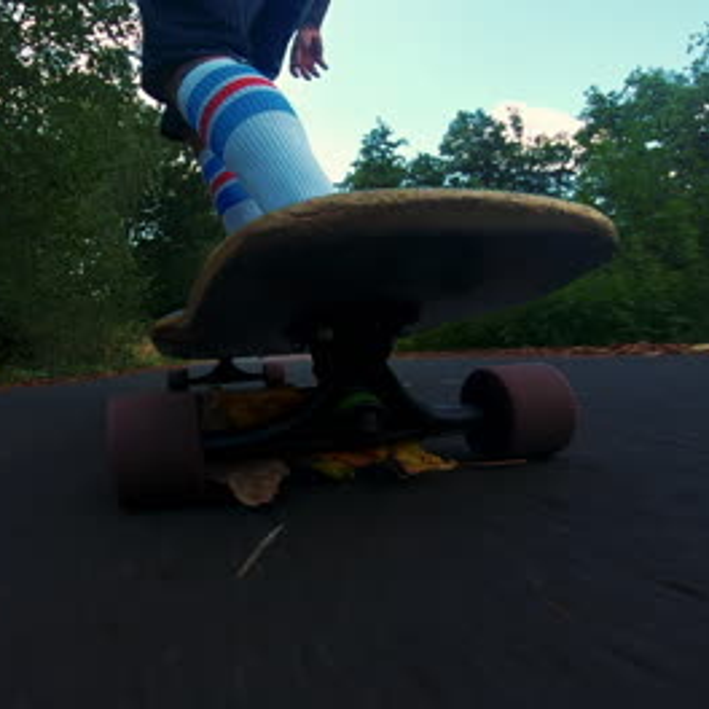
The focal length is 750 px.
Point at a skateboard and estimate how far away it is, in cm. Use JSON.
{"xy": [355, 331], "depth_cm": 44.0}
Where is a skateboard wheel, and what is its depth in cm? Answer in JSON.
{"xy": [519, 412], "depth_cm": 44.8}
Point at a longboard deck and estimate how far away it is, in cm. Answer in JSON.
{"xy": [382, 267], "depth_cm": 38.4}
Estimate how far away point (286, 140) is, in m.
0.451
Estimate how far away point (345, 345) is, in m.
0.439
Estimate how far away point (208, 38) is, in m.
0.488
